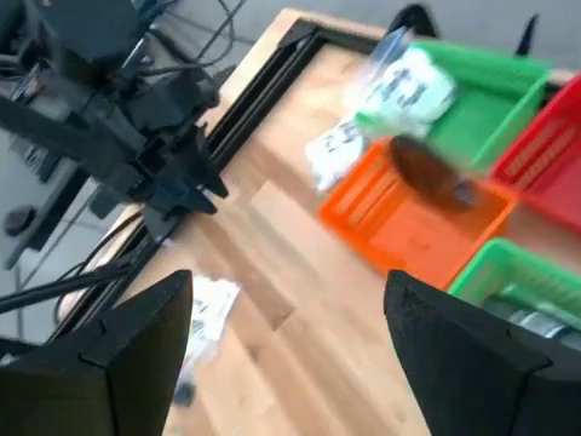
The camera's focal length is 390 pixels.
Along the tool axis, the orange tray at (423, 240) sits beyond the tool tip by 0.271 m.
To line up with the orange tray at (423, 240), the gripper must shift right.
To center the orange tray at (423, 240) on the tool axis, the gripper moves 0.164 m right and 0.105 m down.
